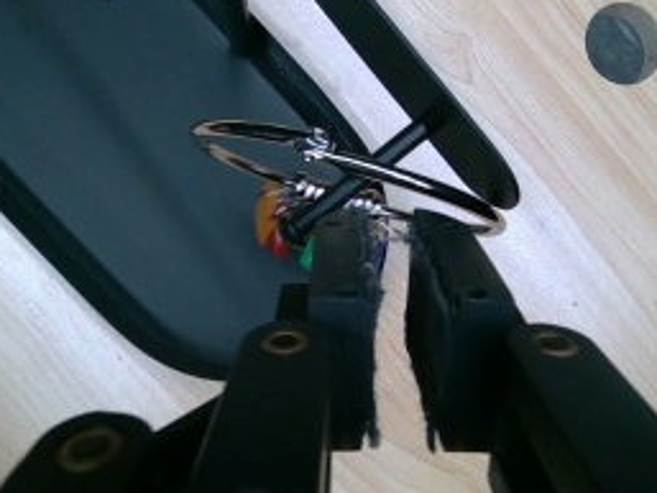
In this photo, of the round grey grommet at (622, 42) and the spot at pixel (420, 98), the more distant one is the round grey grommet at (622, 42).
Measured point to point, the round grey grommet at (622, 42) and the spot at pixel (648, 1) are 3 cm apart.
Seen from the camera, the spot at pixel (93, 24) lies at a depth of 29 cm.
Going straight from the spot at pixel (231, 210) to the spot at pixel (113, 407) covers 12 cm.
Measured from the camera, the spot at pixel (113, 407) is 30 cm away.
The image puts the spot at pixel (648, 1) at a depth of 33 cm.
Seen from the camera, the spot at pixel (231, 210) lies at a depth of 30 cm.
